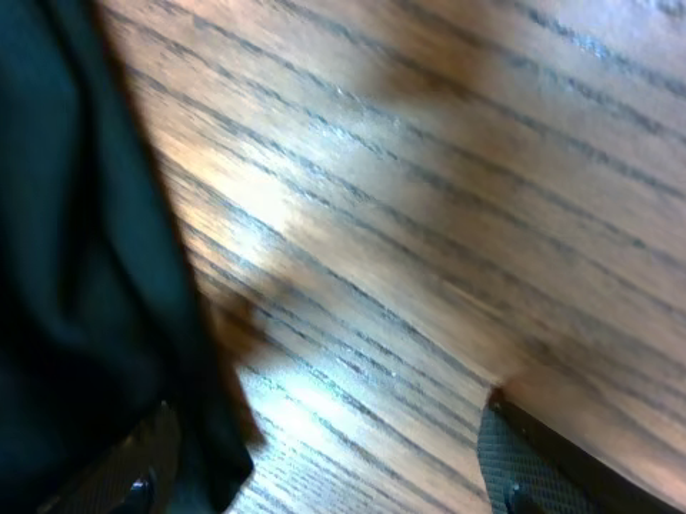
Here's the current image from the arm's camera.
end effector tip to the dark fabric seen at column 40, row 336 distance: 6.4 centimetres
